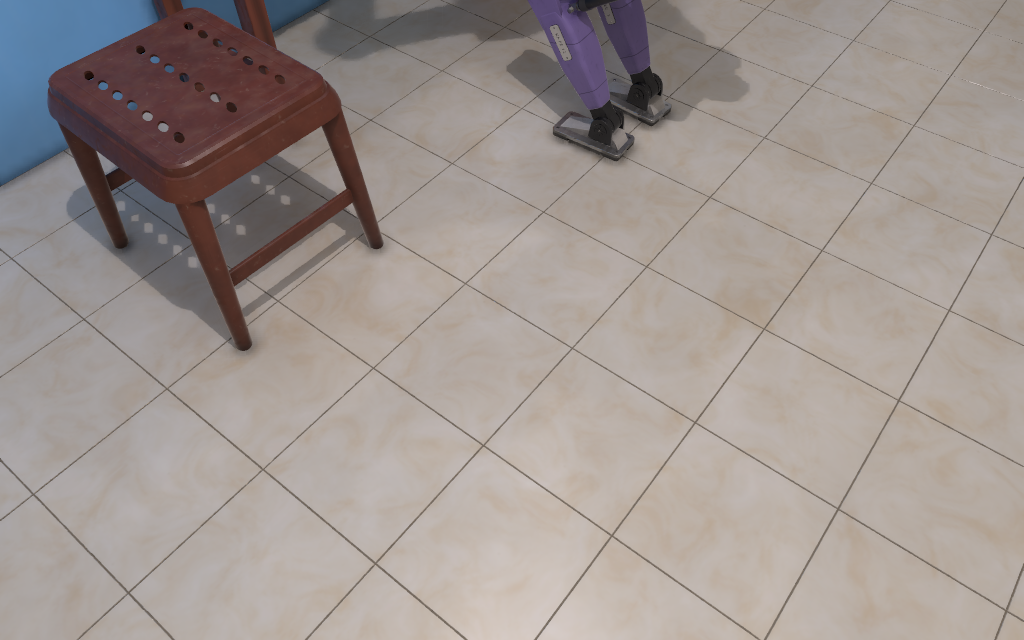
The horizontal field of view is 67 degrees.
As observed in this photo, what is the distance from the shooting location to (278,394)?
1.592 m

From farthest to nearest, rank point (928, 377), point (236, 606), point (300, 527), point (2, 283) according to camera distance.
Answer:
point (2, 283)
point (928, 377)
point (300, 527)
point (236, 606)

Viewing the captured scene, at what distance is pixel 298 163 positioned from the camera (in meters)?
2.044

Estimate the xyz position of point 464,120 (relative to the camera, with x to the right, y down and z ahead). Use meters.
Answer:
(-0.132, -0.555, 2.155)

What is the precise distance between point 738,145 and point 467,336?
0.955 metres

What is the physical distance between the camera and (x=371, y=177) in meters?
2.008

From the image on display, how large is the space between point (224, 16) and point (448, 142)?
2.650 feet

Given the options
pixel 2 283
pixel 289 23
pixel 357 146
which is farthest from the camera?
pixel 289 23

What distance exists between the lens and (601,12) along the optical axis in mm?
2010

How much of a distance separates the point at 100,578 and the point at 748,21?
231.6 cm

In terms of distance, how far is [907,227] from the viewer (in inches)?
74.24

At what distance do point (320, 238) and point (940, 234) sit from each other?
4.908 ft

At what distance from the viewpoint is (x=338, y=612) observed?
1316mm

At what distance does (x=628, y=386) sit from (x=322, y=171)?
0.998 meters

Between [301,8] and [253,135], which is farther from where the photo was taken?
[301,8]

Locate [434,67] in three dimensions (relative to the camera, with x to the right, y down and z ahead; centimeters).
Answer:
(-23.2, -75.5, 231.7)

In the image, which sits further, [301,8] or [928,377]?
[301,8]

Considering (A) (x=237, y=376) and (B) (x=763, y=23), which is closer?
(A) (x=237, y=376)

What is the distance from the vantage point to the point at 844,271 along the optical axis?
1796mm

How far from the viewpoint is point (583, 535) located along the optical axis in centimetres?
139.9

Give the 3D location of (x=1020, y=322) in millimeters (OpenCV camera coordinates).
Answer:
(1115, 5, 1700)

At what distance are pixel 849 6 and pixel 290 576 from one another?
239.0cm

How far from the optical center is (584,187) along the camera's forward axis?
6.499 feet
